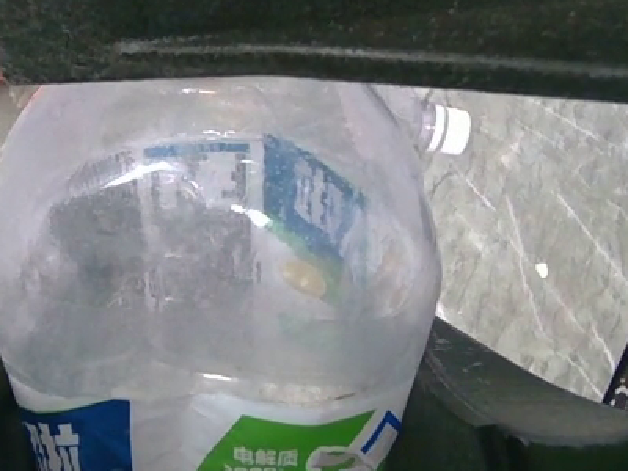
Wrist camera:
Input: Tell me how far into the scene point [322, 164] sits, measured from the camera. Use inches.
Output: 3.0 inches
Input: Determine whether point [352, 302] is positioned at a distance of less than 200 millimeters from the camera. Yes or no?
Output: yes
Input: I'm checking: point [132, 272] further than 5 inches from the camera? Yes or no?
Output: no
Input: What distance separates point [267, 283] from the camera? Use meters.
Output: 0.076 meters
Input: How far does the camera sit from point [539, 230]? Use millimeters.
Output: 488 millimeters
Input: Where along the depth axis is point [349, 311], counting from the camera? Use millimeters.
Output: 80 millimeters
